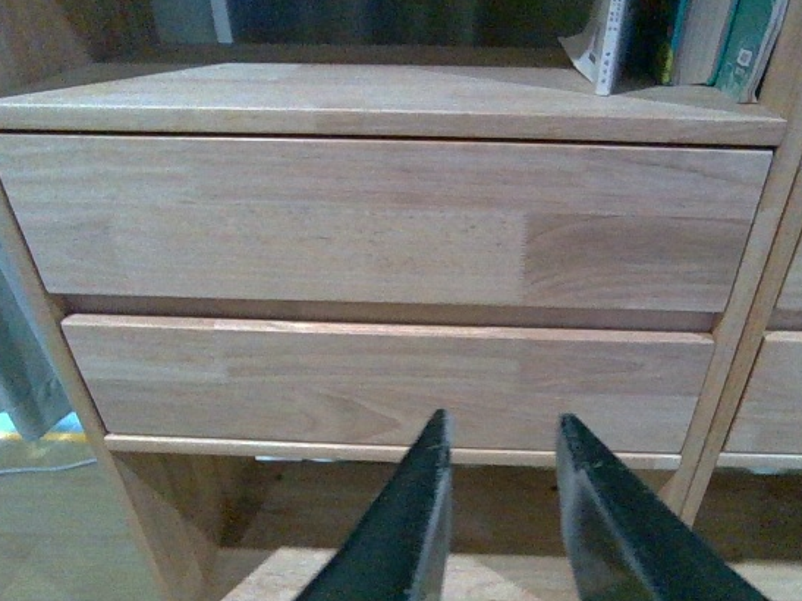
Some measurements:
How far is the thick teal book @ <752, 31> from my fingertips (cm)? A rough figure will do. -> approximately 43 cm
